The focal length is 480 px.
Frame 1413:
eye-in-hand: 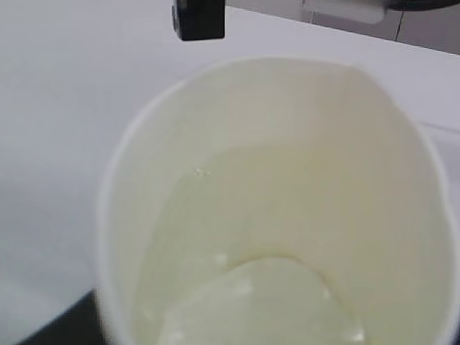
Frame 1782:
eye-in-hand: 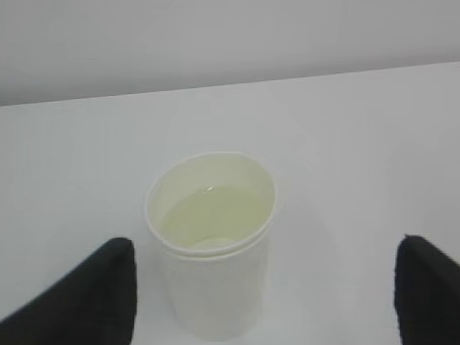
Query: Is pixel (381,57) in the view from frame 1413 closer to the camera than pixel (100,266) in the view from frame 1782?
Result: No.
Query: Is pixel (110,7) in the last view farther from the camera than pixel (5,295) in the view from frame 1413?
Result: Yes.
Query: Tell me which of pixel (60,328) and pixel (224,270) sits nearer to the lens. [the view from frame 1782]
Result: pixel (60,328)
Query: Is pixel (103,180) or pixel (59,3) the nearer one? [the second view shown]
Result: pixel (103,180)
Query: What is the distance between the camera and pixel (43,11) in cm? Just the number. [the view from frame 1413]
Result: 55.8
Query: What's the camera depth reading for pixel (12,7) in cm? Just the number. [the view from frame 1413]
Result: 56.0
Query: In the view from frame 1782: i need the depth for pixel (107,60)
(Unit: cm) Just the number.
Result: 50.9
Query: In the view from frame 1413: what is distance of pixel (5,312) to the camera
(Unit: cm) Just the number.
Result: 23.7
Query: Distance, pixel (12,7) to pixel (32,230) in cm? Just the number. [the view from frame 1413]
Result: 38.2
